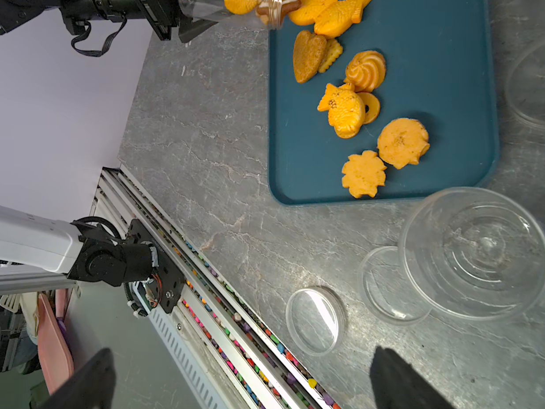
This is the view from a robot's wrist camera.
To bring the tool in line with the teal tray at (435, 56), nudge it right.
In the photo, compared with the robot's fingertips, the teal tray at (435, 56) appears higher.
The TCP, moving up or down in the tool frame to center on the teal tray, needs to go 76 mm up.
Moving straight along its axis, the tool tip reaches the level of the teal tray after 233 mm.
